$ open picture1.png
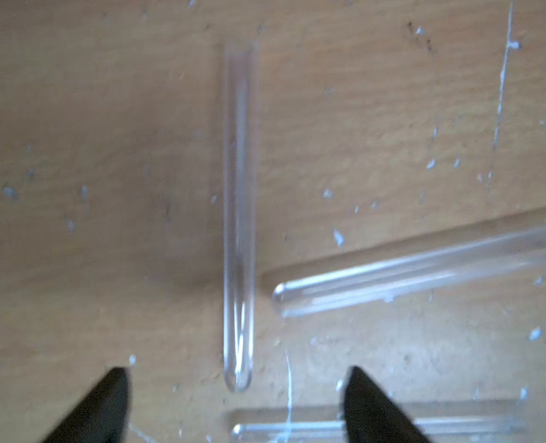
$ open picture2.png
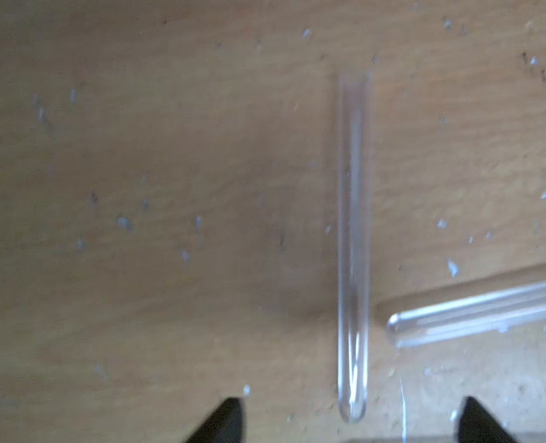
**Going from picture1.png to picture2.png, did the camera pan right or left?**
Left.

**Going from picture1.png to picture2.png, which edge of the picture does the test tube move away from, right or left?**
Left.

